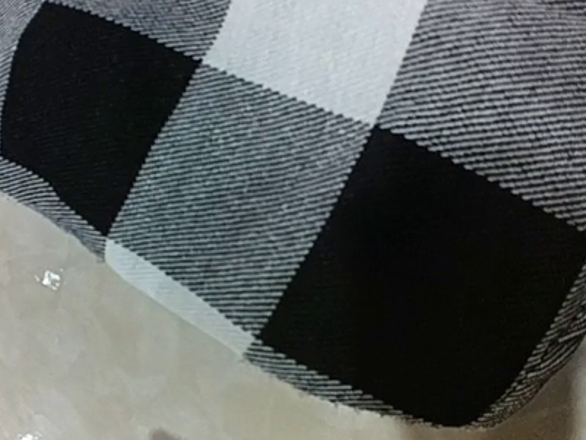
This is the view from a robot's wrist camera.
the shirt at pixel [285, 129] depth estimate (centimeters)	8.4
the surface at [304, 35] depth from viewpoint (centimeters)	8.3
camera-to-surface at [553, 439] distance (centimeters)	10.1
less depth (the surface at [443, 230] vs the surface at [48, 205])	surface at [443, 230]
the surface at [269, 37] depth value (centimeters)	8.6
